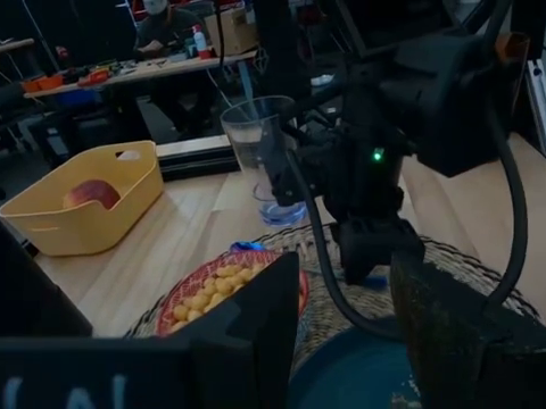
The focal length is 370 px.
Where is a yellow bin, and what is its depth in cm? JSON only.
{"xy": [79, 231], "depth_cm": 45.2}
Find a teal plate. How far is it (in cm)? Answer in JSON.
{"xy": [354, 374], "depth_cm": 26.0}
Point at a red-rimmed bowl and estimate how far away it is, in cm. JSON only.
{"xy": [245, 259], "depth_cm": 33.0}
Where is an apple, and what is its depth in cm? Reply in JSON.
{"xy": [93, 189], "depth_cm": 49.8}
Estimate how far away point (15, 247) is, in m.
0.299
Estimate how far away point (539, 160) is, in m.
0.497
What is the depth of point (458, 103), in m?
0.193
